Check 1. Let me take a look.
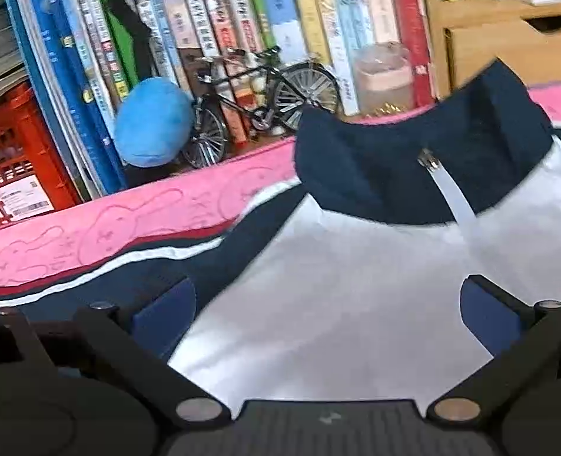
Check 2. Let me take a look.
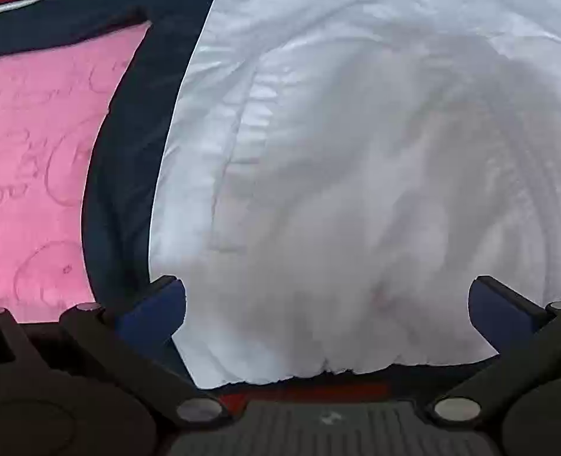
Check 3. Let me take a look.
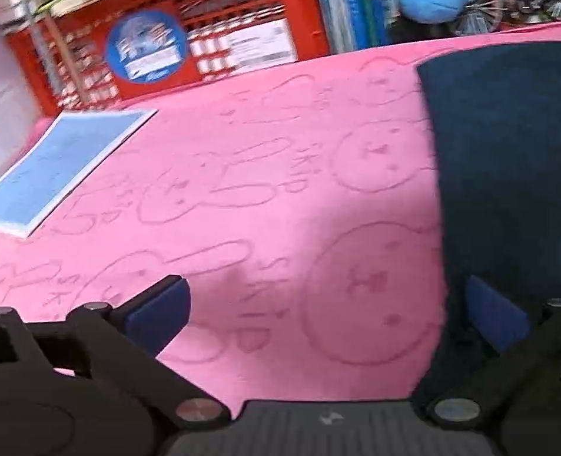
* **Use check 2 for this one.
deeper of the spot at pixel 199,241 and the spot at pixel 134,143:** the spot at pixel 134,143
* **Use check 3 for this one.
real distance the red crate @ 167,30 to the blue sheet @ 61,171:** 6.6 inches
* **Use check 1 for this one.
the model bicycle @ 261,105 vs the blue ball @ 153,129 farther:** the model bicycle
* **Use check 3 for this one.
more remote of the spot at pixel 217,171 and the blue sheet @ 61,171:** the blue sheet @ 61,171
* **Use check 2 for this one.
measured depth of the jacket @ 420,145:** 7.8 inches
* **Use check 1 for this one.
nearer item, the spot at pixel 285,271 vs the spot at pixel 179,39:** the spot at pixel 285,271
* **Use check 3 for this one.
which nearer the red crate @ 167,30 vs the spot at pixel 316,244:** the spot at pixel 316,244
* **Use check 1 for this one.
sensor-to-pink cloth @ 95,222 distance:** 14.2 inches
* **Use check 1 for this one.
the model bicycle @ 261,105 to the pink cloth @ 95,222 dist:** 7.3 inches
